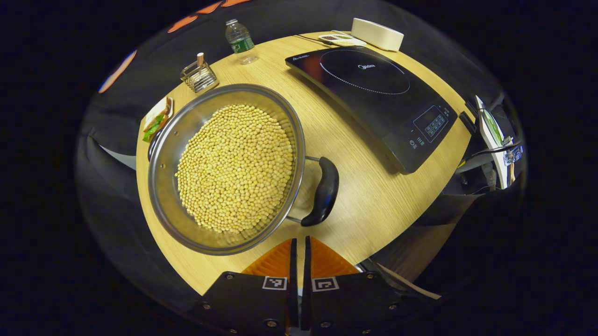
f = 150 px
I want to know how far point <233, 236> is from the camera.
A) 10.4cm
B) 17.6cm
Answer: B
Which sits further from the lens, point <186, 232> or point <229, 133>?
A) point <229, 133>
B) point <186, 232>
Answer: A
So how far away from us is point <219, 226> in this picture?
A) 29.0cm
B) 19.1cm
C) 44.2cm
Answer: B
